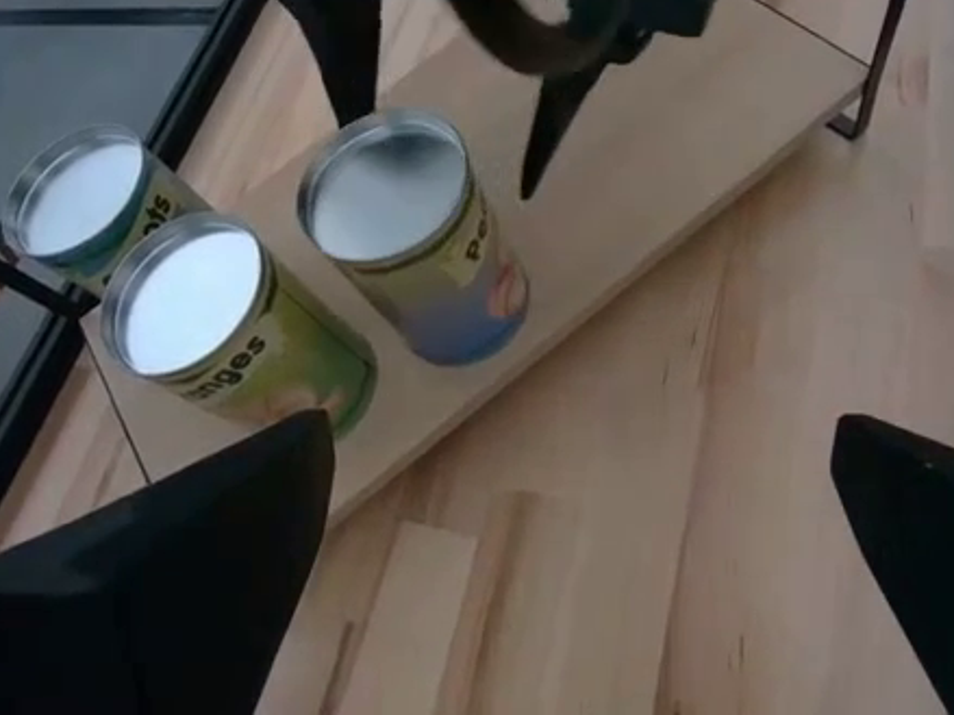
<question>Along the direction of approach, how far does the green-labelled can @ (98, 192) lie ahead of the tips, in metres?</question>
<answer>0.203 metres</answer>
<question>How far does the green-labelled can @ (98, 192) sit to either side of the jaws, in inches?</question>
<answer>left: 7.7 inches</answer>
